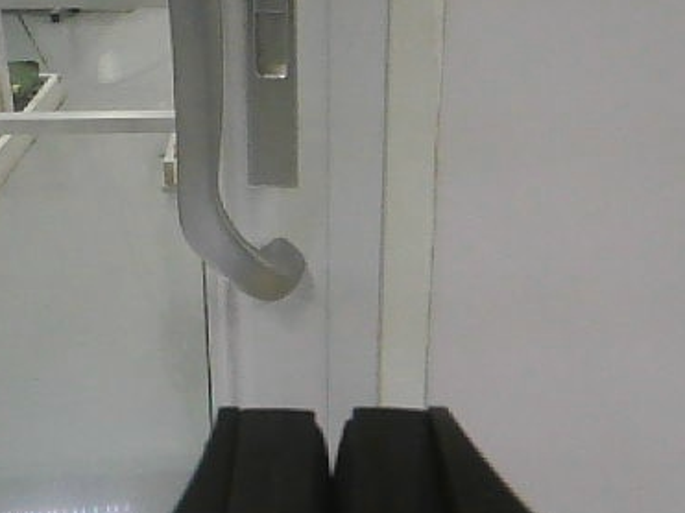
How far into the scene is point (x=237, y=39), counting from the camera (millimetres)?
Answer:
438 mm.
What's the z-distance of the handle from the camera (millimetres)?
Answer:
422 mm.
Compare point (x=484, y=397) with point (x=266, y=28): which one is closer to the camera?
Answer:
Point (x=266, y=28).
